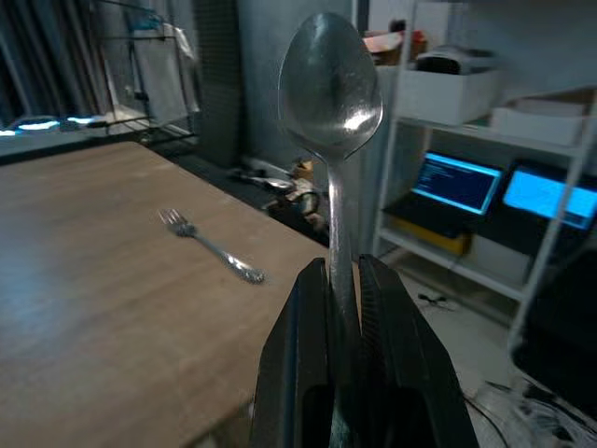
What is the direct line distance between the surface at column 369, row 299 and the spoon at column 330, row 111 (centimeters)? Tell me briefly.

Estimated: 8 cm.

Kindly provide the distance between the surface at column 100, row 422 and the surface at column 230, row 273. I need it in centimeters. Tell me briefly.

16 cm or so.

What's the z-distance of the spoon at column 330, row 111 from the camera (centimeters)? Tell me briefly.

I'd say 13 cm.

How far is the surface at column 459, row 253 to the surface at column 100, row 245 (centimeters)? Tell me briefly.

Estimated: 101 cm.

Is the surface at column 459, row 253 farther from the camera than the surface at column 525, row 348, or is it the other way around? Tell me briefly.

The surface at column 459, row 253, it's more distant.

I want to know how far the surface at column 369, row 299 is from the camera. I need it in centimeters. Tell me briefly.

8 cm, roughly.

